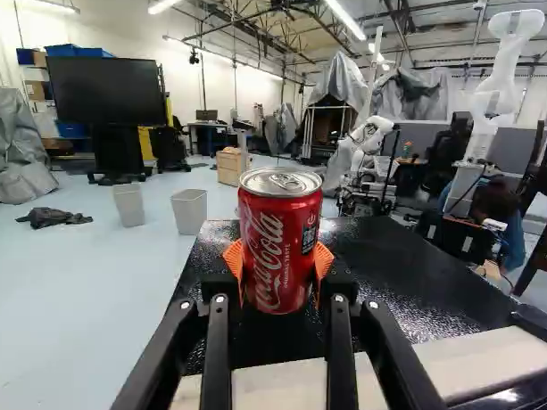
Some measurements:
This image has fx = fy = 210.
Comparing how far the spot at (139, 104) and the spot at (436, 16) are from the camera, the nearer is the spot at (139, 104).
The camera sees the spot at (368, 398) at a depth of 0.17 m.
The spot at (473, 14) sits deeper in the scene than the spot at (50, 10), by 1.23 m.
